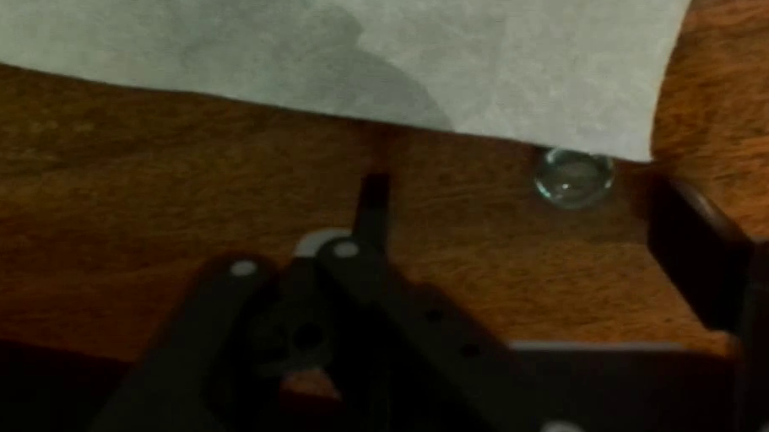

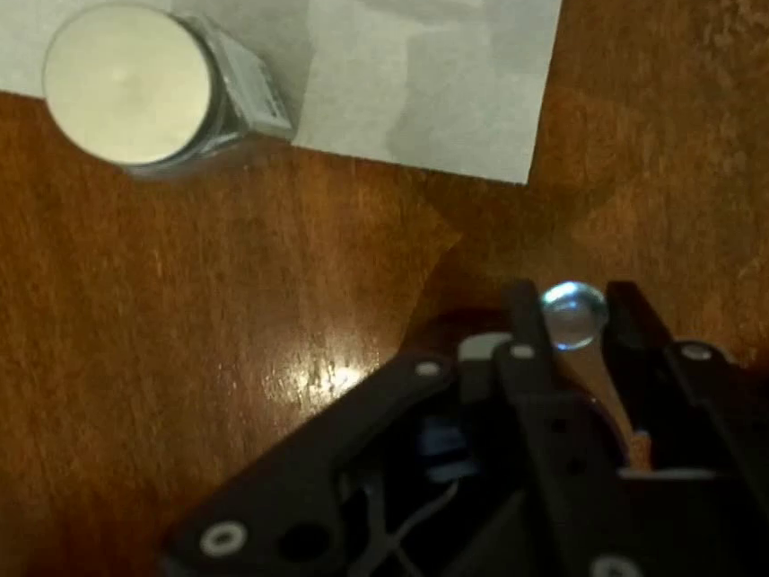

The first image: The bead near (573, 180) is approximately 21mm in width.
